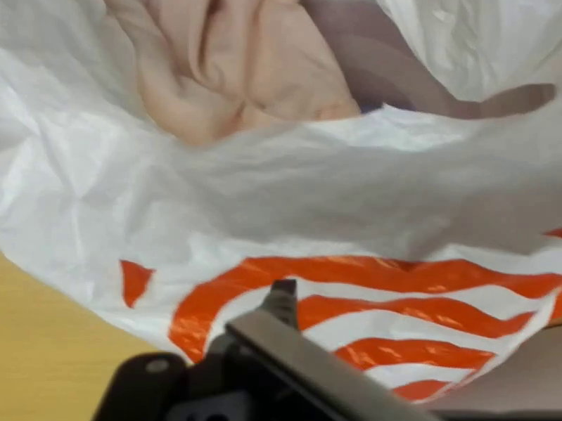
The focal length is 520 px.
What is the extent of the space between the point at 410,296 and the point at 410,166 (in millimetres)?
57

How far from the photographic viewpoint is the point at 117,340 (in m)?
0.529

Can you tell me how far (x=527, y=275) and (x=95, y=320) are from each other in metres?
0.436

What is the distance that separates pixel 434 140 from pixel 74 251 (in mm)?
197

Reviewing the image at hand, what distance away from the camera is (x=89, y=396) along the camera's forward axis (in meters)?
0.574

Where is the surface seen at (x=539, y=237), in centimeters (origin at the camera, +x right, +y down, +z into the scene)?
(9.3, 1.0, 17.7)

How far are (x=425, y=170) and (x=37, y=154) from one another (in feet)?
0.662

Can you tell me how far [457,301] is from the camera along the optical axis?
0.693 ft

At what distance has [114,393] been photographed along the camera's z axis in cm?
9.7

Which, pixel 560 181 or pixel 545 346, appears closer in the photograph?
pixel 560 181

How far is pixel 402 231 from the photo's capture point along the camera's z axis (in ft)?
0.678

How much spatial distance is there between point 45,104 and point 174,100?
0.060 meters

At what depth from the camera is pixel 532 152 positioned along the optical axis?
192mm

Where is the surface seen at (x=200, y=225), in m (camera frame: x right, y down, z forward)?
(-0.037, 0.007, 0.243)

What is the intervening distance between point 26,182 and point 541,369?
416 millimetres

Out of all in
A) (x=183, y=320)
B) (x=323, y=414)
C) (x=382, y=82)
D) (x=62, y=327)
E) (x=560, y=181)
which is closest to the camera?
(x=323, y=414)

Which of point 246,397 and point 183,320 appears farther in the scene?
point 183,320

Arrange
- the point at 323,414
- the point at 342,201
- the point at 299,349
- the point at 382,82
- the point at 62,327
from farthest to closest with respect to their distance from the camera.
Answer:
1. the point at 62,327
2. the point at 382,82
3. the point at 342,201
4. the point at 299,349
5. the point at 323,414

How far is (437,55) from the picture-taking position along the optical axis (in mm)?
250

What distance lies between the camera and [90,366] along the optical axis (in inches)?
21.71

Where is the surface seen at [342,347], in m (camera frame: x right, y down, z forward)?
(0.033, 0.074, 0.274)

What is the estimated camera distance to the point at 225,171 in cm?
24.3

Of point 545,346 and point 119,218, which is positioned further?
point 545,346
